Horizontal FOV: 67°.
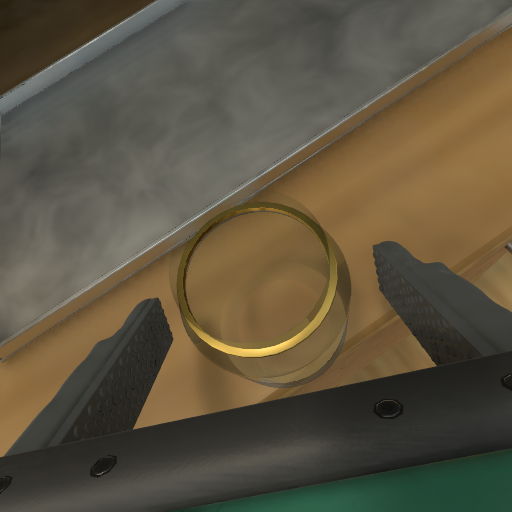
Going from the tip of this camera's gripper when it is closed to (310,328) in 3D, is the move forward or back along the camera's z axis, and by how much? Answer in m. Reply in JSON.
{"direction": "back", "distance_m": 0.045}

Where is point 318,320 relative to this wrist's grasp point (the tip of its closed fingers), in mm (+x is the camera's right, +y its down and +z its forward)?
(17, 5, -44)

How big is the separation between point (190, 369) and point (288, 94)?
0.700 feet

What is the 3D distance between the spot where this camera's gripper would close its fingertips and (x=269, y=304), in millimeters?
59

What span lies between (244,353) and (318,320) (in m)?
0.030

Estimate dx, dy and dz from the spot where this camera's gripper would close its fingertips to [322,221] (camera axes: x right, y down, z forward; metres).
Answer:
(0.038, -0.041, 0.072)

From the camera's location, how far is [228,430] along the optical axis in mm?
69

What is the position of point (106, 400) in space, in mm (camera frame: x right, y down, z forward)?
(-47, 45, 121)

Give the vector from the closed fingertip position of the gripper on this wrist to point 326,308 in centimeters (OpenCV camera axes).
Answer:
(2.0, 0.1, -4.3)

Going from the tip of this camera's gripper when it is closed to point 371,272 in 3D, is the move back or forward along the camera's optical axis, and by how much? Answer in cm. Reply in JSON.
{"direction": "forward", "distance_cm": 5.4}

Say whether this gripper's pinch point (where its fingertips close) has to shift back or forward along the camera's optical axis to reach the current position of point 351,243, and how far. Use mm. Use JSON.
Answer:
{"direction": "forward", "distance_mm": 63}

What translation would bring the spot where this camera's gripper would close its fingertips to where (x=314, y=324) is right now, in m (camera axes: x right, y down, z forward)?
(0.015, 0.007, -0.045)

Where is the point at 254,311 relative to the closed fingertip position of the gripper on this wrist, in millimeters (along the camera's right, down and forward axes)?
(-7, 17, 58)

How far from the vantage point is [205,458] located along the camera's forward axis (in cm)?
6.4

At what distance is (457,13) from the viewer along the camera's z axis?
29.6cm

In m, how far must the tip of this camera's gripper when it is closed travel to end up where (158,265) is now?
0.112

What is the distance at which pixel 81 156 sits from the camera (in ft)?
1.029

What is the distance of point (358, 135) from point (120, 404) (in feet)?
0.765

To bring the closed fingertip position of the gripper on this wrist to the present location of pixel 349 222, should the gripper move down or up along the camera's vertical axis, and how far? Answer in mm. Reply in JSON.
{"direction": "up", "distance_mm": 40}

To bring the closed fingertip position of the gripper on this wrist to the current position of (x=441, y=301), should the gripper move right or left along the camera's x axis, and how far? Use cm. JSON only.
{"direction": "right", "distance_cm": 4.8}
